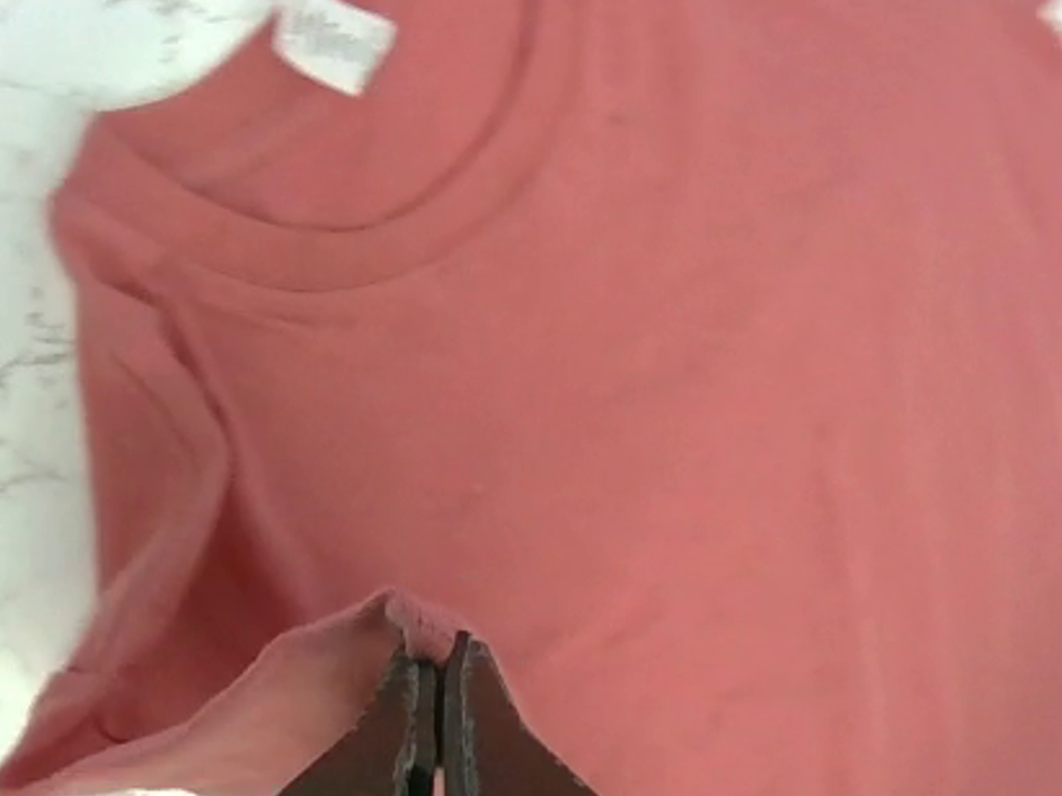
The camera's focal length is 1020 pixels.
If this photo were cropped to just its left half, would most of the t-shirt seen at (722, 339) survive the crop? no
Swinging the camera right or left: which one points it more at the t-shirt seen at (722, 339)? right
